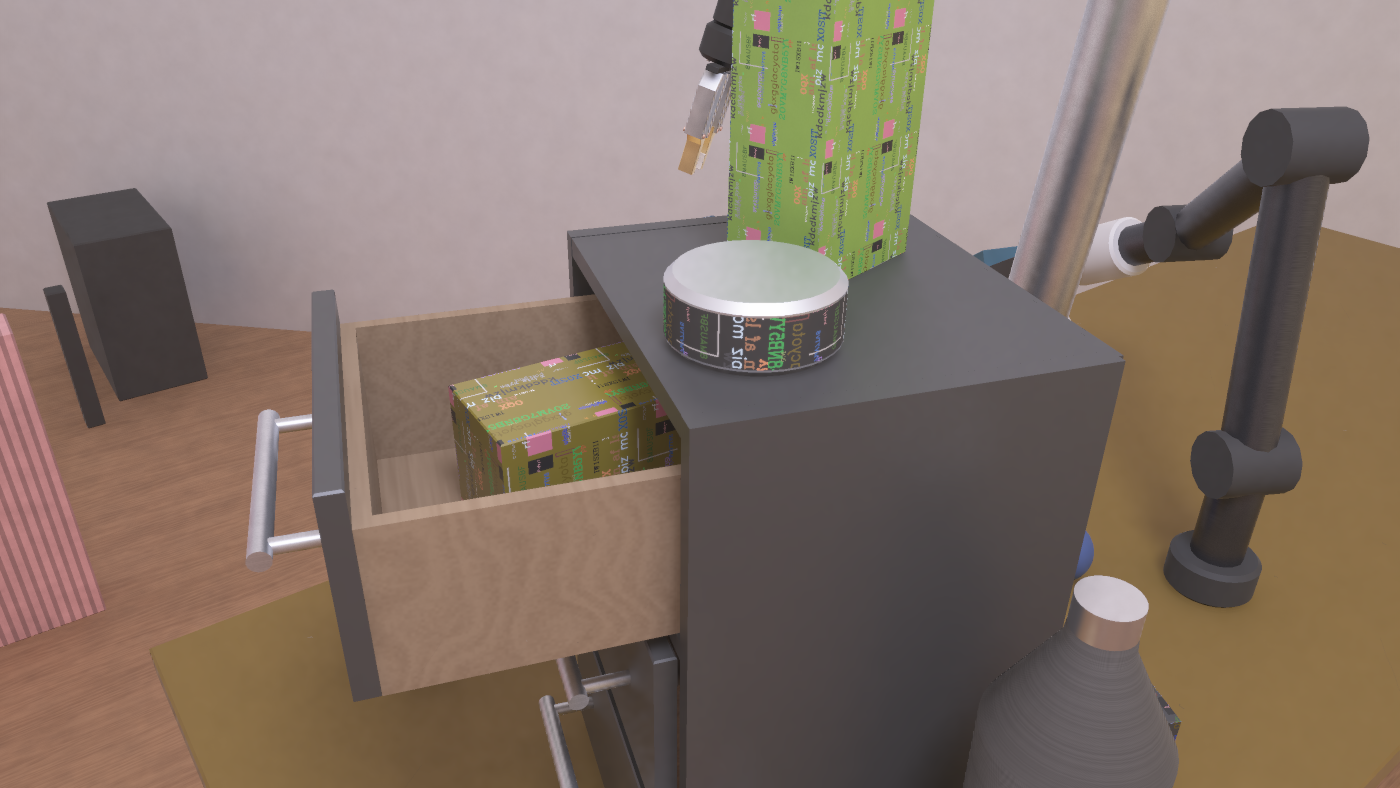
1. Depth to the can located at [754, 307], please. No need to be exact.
442 millimeters
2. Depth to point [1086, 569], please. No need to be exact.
914 millimeters
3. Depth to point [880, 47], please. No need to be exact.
506 millimeters
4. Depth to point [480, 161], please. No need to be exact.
3100 millimeters
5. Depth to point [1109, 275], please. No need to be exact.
1132 millimeters
